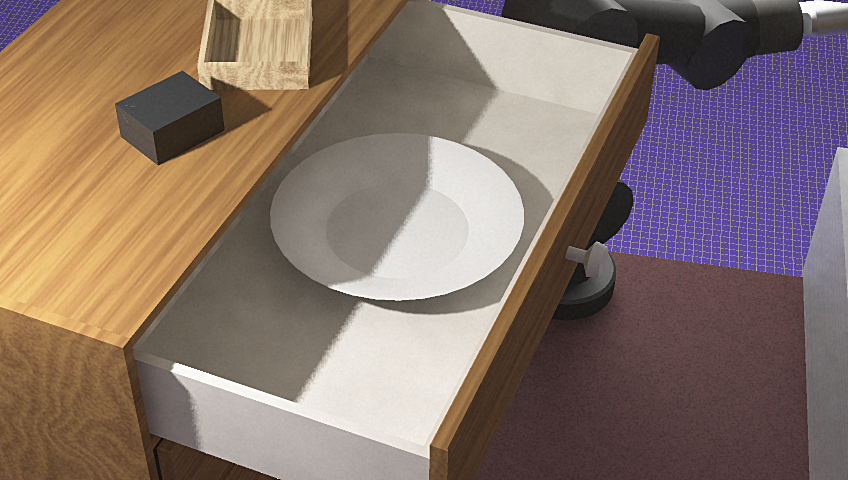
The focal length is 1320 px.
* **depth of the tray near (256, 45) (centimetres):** 108.5
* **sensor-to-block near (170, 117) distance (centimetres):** 96.4
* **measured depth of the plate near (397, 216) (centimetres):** 107.9
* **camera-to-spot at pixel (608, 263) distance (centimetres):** 161.9
